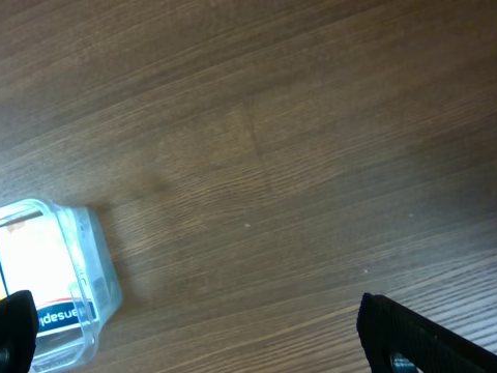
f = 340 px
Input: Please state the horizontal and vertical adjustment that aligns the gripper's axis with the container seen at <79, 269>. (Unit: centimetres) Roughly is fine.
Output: It's 12 cm left and 13 cm down in the gripper's frame.
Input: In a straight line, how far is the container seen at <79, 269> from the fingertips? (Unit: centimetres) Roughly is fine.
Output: The gap is 24 cm.
